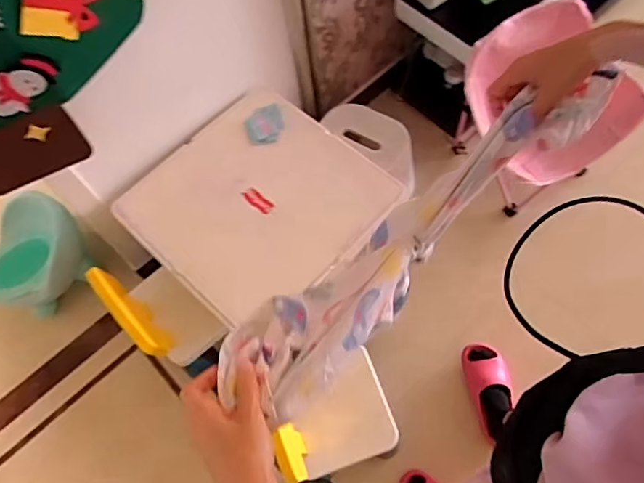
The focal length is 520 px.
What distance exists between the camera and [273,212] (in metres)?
1.246

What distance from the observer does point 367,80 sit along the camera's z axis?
1.748 m

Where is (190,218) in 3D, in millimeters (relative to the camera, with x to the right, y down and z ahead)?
(-310, -54, 1233)

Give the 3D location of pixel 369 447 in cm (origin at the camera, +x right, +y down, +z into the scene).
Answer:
(10.7, 46.2, 116.8)

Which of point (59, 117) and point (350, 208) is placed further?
point (350, 208)

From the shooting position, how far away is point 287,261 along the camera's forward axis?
1.243 metres

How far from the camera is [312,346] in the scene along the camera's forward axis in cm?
49.9

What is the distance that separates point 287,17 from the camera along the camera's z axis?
1333mm

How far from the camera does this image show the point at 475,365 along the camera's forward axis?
1.404m

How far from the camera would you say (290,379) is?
47.2 centimetres

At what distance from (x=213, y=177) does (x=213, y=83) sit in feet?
0.806

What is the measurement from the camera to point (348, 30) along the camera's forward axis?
1495 millimetres

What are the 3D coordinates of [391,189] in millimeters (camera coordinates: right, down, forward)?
(174, -130, 1275)

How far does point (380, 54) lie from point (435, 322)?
894 mm

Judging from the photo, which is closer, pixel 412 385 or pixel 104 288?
pixel 104 288

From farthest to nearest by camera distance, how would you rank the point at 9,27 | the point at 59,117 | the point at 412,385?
the point at 412,385
the point at 59,117
the point at 9,27

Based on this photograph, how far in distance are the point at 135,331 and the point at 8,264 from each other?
61.6 centimetres

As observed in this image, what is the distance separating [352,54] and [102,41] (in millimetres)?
830

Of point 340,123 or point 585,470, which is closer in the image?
point 585,470

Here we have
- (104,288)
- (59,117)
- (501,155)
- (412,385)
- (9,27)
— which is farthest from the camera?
(412,385)

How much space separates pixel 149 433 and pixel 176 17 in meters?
1.117

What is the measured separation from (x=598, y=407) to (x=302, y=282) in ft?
2.850

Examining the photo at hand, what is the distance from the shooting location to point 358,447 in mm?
1164
